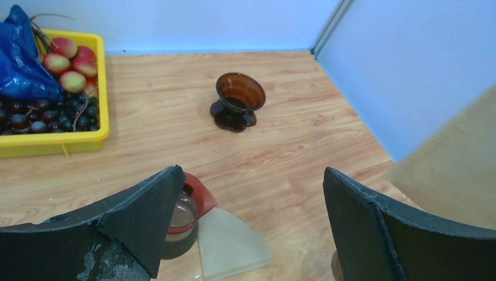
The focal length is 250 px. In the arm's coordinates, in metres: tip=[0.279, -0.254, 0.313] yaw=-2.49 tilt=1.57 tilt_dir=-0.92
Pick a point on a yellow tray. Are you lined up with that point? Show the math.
Yellow tray: at (31, 144)
Where the gripper would land, going straight down: (185, 275)
Offset right in the picture ≈ -0.252 m
Offset up in the picture ≈ 0.146 m
Picture right, in the arm's axes = (cos(yaw), sin(yaw)) = (cos(-2.49), sin(-2.49)) = (-0.795, -0.606)
Picture up, in the arm's axes = (-sin(yaw), cos(yaw)) = (0.606, -0.795)
Move = offset right × picture right + offset up × picture up = -0.252 × (-0.795, -0.606) + 0.146 × (0.606, -0.795) = (0.289, 0.037) m
Goal = tip + move = (0.279, -0.254) + (0.289, 0.037) = (0.568, -0.217) m
Length of the move = √(0.289² + 0.037²) = 0.291 m
Lined up (within 0.02 m)? 0.291 ≥ 0.02, so no
